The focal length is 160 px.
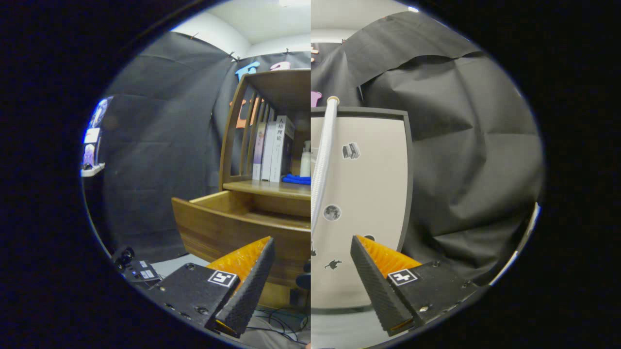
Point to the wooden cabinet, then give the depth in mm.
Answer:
(252, 228), 161 mm

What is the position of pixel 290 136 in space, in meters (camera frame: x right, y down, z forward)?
(-0.101, -0.185, 0.618)

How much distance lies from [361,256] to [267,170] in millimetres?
495

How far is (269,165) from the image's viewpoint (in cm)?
54.1

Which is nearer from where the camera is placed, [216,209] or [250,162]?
[216,209]

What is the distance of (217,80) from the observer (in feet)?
2.958

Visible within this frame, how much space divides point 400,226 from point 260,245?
0.157 meters

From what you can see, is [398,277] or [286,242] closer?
[398,277]

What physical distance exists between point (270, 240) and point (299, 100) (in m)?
0.613

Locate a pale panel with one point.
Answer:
(358,203)

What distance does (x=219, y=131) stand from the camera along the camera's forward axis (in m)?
1.095

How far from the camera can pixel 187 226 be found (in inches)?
6.87

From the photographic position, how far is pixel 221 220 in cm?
16.5

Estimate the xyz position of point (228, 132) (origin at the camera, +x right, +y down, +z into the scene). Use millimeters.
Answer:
(-237, -138, 364)

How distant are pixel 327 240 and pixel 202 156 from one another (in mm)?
1307

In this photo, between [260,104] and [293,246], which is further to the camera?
[260,104]

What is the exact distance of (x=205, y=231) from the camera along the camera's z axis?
0.171 meters

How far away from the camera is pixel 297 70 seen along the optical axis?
35.5 cm

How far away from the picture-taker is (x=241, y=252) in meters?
0.095
